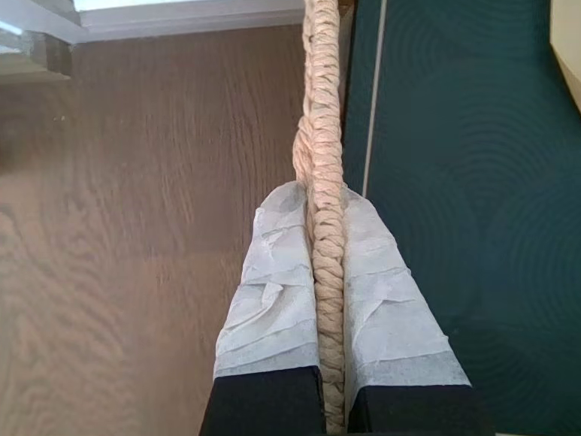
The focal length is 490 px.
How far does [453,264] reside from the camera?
16.6cm

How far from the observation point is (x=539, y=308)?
0.165 metres

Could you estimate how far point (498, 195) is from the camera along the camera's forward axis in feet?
0.535

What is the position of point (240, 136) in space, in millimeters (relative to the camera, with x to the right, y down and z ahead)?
(-53, -85, 513)

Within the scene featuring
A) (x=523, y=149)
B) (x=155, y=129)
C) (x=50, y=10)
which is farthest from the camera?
(x=155, y=129)

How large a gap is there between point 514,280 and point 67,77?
46.1 centimetres

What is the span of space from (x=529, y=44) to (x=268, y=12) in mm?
366

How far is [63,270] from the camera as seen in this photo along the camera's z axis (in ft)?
1.654

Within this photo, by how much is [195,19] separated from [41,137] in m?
0.194

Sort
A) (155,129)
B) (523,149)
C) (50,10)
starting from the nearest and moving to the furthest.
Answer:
(523,149) < (50,10) < (155,129)

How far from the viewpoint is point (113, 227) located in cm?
50.6

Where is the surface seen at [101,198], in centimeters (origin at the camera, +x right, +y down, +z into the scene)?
(-19.8, -2.0, 50.1)

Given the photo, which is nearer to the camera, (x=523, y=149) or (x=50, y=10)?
(x=523, y=149)

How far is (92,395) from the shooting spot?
20.68 inches

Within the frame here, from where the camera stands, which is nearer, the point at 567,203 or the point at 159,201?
the point at 567,203

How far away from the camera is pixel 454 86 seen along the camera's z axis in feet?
0.543

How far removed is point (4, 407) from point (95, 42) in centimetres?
39.9

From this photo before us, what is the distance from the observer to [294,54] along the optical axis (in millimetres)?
510

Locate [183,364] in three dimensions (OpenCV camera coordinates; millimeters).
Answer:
(-119, 164, 538)

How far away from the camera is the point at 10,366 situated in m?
0.507

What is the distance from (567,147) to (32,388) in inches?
21.68

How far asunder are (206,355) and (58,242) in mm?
202
